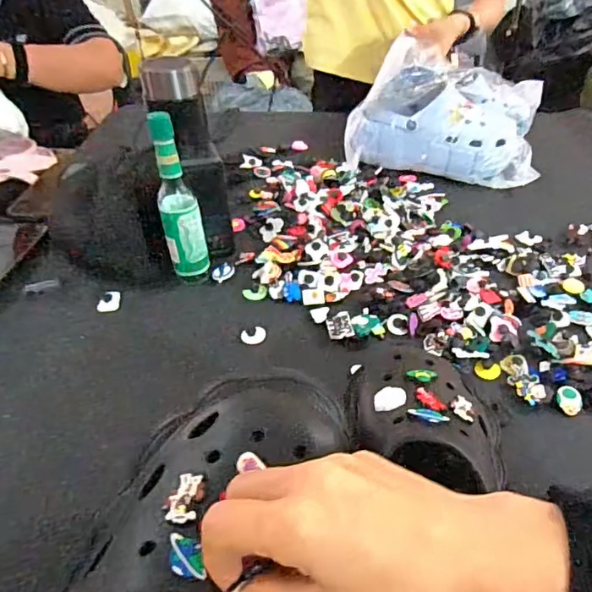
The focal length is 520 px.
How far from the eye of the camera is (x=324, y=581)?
0.683 ft

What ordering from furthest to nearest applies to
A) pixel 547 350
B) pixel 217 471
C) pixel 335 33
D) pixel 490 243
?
1. pixel 335 33
2. pixel 490 243
3. pixel 547 350
4. pixel 217 471

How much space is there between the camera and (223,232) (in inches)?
25.49

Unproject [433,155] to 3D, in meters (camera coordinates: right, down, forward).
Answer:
(0.215, -0.217, 0.780)

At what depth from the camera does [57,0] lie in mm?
1206

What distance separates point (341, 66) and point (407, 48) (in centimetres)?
18.5

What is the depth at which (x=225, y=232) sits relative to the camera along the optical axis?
0.649 m

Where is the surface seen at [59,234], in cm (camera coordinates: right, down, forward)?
(-27.1, -7.2, 67.8)

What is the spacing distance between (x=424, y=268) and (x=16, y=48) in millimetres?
873

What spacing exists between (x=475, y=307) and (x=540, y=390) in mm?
126

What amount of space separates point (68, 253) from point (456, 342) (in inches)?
18.12

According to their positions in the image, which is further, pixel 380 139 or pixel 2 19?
pixel 2 19

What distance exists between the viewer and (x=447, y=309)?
0.556m

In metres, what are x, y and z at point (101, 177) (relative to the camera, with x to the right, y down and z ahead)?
(-0.234, -0.147, 0.706)

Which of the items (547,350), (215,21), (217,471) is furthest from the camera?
(215,21)

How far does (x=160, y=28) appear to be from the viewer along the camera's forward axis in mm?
2495

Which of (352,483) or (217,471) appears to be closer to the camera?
(352,483)

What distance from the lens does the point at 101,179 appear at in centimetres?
70.2

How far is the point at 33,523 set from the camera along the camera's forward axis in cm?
81.6

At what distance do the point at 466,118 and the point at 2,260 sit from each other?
676 mm

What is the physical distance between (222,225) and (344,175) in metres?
0.256

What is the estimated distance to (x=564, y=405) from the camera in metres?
0.444

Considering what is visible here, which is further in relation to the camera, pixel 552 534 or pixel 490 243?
pixel 490 243
